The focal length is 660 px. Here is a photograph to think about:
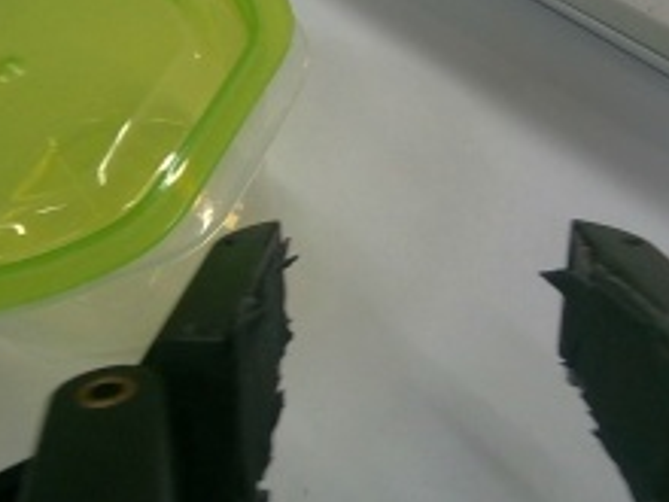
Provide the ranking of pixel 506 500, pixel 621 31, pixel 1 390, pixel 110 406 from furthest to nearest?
pixel 621 31 > pixel 1 390 > pixel 506 500 > pixel 110 406

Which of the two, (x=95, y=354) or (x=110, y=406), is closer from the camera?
(x=110, y=406)

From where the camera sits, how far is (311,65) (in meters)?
0.203

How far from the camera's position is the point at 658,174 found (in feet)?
0.561

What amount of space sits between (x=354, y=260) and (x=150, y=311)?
52 mm

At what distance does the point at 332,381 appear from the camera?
0.154 m

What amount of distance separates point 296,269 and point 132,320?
0.139ft

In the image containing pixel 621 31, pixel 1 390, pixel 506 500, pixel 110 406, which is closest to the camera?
pixel 110 406

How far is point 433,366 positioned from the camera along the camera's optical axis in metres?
0.153

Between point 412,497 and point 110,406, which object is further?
point 412,497

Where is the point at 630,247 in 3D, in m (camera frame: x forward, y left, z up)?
(0.091, -0.042, 0.000)

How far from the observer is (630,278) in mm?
82

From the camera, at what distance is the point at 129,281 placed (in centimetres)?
17.2

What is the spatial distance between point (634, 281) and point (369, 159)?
0.110 metres

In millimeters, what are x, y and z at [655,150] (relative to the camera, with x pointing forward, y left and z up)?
(175, -88, 27)

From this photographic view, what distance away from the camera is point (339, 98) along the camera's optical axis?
19.5cm

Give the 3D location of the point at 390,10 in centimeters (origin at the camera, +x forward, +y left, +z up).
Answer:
(21.1, -1.8, 7.8)

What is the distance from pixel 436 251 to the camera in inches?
6.58

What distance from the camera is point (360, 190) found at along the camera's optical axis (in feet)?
0.587

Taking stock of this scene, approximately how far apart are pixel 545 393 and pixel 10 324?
0.432 feet

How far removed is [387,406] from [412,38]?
116 millimetres

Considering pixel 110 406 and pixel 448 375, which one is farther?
pixel 448 375
